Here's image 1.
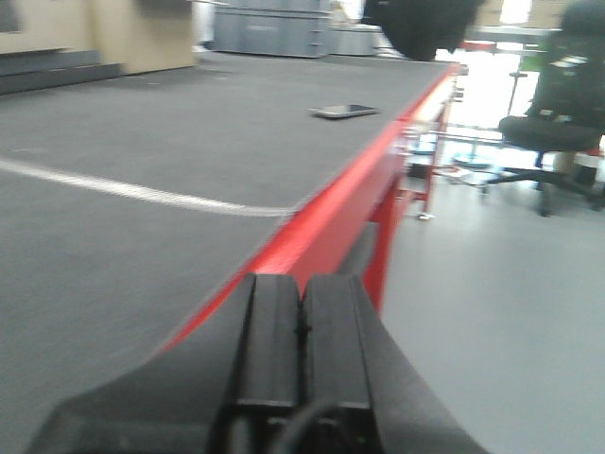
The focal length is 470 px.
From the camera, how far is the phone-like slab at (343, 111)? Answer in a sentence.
The depth of the phone-like slab at (343, 111) is 1.04 m.
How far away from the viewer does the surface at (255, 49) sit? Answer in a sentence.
The depth at the surface at (255, 49) is 2.41 m.
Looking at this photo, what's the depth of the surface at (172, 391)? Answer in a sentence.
The surface at (172, 391) lies at roughly 0.07 m from the camera.
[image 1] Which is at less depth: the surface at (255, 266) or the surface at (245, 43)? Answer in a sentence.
In the comparison between the surface at (255, 266) and the surface at (245, 43), the closer to the camera is the surface at (255, 266).
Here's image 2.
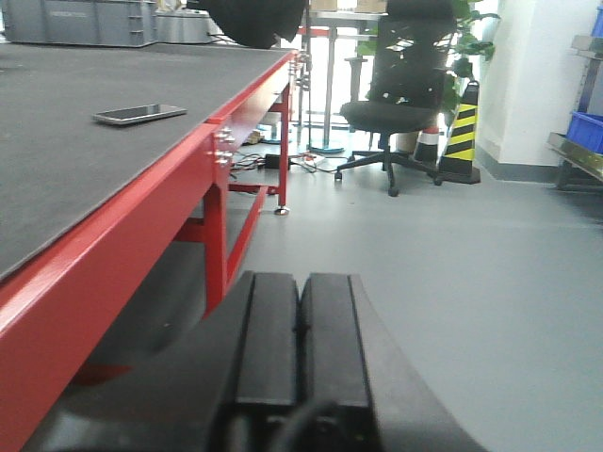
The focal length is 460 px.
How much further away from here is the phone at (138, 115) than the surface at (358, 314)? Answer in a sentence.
The front-to-back separation from the surface at (358, 314) back to the phone at (138, 115) is 0.77 m.
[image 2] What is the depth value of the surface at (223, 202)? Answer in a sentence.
The estimated depth of the surface at (223, 202) from the camera is 0.90 m.
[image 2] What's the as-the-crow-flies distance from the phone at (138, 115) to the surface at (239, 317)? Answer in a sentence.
The distance of the phone at (138, 115) from the surface at (239, 317) is about 0.85 m.
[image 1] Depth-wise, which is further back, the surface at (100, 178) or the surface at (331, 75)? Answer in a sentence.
From the camera's viewpoint, the farther of the surface at (100, 178) and the surface at (331, 75) is the surface at (331, 75).
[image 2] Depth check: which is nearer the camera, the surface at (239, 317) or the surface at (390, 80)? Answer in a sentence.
Checking the surface at (239, 317) against the surface at (390, 80), the one with less depth is the surface at (239, 317).
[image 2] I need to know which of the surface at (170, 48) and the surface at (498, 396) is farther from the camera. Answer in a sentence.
Checking the surface at (170, 48) against the surface at (498, 396), the farther from the camera turns out to be the surface at (170, 48).
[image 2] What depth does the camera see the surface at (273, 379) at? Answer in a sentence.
The surface at (273, 379) has a depth from the camera of 0.08 m.
